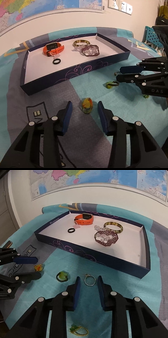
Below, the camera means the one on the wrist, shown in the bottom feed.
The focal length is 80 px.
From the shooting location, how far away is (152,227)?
8.71 inches

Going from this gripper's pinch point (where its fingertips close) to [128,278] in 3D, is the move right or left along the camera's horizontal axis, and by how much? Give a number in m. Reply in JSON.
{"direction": "right", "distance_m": 0.070}

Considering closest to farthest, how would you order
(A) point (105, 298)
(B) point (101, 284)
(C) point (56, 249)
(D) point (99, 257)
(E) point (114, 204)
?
(A) point (105, 298) < (B) point (101, 284) < (D) point (99, 257) < (C) point (56, 249) < (E) point (114, 204)

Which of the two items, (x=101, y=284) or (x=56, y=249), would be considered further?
(x=56, y=249)

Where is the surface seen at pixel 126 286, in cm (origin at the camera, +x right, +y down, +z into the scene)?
(7.0, 5.3, 10.9)

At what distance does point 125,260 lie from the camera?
0.478ft

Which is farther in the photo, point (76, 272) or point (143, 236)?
point (143, 236)

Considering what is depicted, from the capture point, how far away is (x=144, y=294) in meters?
0.092

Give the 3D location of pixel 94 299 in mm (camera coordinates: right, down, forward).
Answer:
(14, 67, 103)

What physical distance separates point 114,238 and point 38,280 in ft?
0.614

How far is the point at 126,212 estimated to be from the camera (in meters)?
0.260

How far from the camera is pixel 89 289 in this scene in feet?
0.377

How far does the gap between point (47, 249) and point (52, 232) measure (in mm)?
78

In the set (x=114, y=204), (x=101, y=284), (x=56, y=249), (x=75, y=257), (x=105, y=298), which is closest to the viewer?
(x=105, y=298)

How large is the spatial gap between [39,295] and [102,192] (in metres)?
0.410

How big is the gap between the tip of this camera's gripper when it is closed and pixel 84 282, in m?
0.009

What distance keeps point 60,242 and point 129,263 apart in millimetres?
135

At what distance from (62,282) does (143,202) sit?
0.382m

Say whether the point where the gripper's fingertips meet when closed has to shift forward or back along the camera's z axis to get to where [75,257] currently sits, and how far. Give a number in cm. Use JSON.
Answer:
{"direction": "forward", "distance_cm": 3.7}

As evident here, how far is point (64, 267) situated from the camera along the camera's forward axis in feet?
0.483

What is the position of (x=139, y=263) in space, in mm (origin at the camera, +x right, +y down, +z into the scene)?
(117, 18, 135)

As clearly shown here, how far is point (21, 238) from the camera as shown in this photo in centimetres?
25.9

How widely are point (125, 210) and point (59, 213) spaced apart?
35.3cm

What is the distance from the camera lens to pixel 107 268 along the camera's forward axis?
0.138m

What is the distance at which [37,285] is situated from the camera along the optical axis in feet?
0.406

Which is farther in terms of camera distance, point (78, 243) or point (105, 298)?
point (78, 243)

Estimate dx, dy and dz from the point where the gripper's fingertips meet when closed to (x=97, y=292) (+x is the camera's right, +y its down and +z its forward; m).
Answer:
(0.012, 0.013, -0.016)
